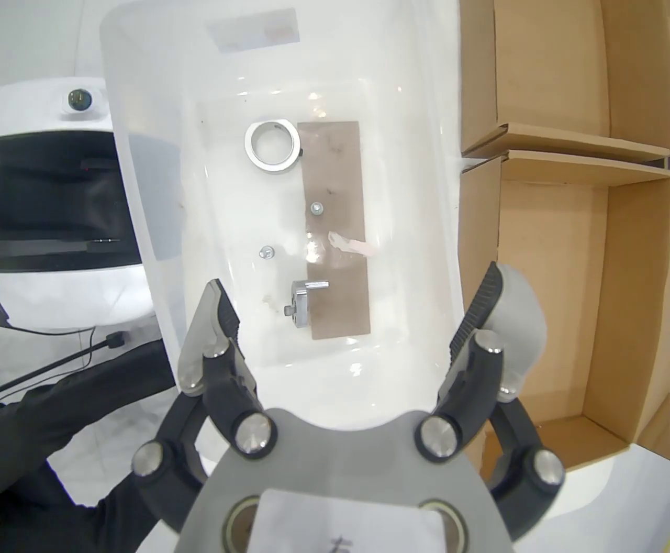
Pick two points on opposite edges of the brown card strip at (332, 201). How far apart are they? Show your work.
Actual size ≈ 21.6 cm
Opposite edges: (327, 122), (342, 337)
Apparent size = √((342 − 327)² + (337 − 122)²) = 216 px
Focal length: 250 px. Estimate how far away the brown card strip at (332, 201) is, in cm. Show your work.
Depth = focal length × actual size ÷ apparent size = 250 × 21.6 ÷ 216 = 25.0 cm
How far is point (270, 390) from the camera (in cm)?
26.3
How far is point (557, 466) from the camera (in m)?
0.063
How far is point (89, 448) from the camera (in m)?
0.945
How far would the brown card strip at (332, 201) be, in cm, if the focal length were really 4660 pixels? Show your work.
Depth = focal length × actual size ÷ apparent size = 4660 × 21.6 ÷ 216 = 466.0 cm
